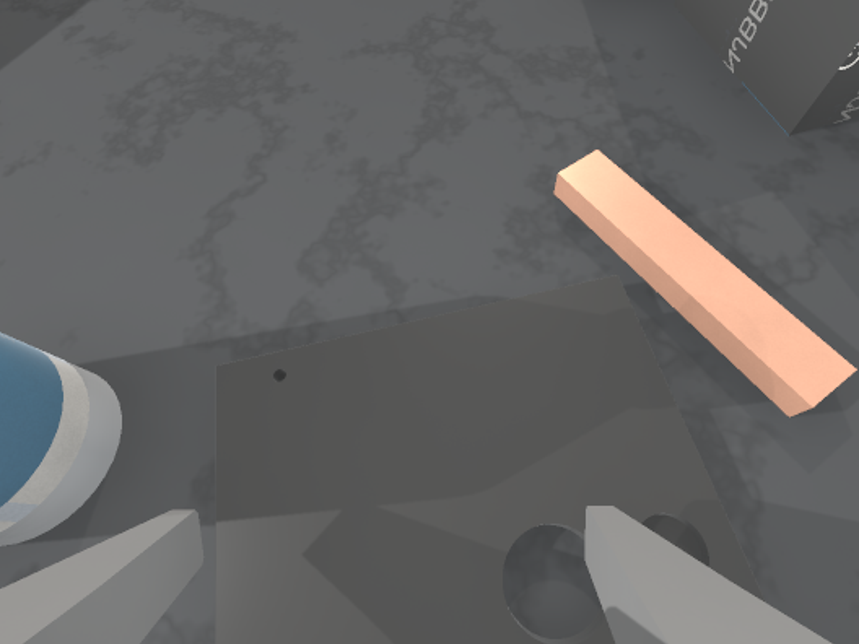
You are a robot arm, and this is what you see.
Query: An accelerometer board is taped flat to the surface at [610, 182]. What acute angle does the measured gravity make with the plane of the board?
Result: 90°
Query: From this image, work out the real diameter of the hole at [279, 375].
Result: 5 mm
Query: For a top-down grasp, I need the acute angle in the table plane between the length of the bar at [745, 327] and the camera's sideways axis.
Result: 57°
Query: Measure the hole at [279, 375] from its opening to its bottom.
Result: 7 mm
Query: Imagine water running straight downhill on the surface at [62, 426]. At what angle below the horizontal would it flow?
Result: 90°
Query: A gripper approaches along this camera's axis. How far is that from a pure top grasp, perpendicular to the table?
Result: 28°
